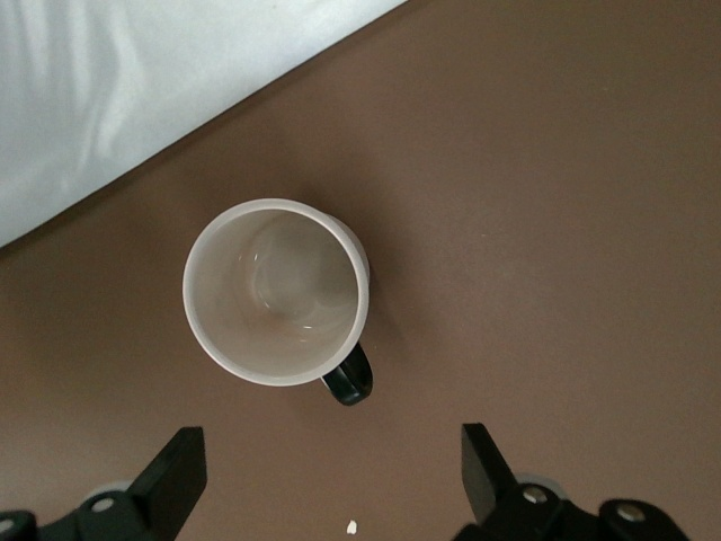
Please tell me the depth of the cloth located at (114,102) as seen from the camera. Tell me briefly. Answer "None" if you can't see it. Around 296 mm.
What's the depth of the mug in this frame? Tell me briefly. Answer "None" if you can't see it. About 303 mm from the camera.
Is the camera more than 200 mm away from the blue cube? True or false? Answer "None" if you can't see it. None
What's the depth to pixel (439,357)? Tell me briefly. Somewhere near 301 mm.
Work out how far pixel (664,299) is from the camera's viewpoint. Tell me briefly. Its depth is about 286 mm.
